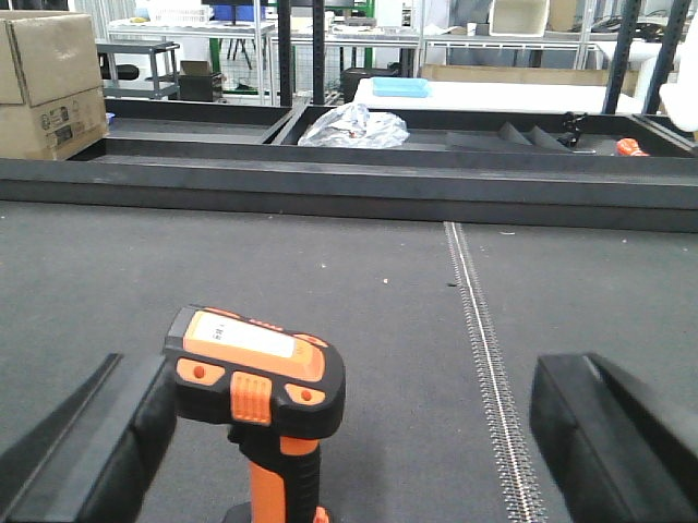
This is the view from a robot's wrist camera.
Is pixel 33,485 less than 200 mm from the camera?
yes
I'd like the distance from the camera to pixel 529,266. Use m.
0.764
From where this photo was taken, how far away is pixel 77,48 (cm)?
105.2
